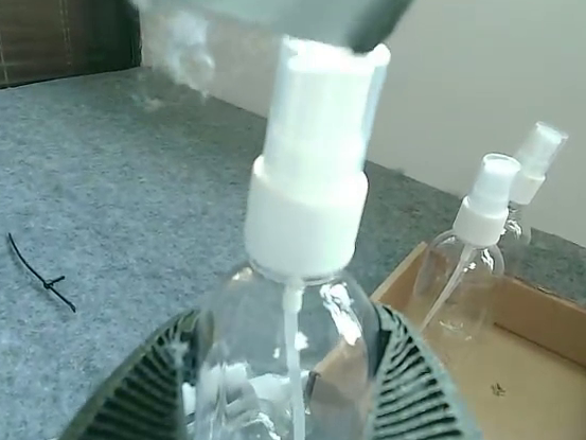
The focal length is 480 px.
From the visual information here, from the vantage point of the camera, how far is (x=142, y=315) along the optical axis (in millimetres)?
306

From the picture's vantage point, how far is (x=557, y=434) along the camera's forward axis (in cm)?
25.9

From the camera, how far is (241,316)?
0.10 m

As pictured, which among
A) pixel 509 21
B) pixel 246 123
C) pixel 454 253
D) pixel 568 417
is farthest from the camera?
pixel 246 123

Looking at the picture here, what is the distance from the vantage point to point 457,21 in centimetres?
42.7

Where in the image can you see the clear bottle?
(289, 331)

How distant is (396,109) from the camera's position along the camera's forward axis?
0.49 meters

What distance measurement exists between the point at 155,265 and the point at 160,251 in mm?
17

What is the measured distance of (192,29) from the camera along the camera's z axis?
63.2 centimetres

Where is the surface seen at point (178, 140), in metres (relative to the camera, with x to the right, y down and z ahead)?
(-0.126, -0.088, 0.531)

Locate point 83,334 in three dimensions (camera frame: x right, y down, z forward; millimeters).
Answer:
(-125, 69, 288)

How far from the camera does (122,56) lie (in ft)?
2.36

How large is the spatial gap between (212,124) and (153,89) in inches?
5.39

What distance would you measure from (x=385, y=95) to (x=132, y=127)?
0.28 m

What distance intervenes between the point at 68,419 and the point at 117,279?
10.9 cm

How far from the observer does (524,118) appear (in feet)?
1.38

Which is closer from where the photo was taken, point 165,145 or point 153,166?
point 153,166

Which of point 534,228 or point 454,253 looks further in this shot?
point 534,228
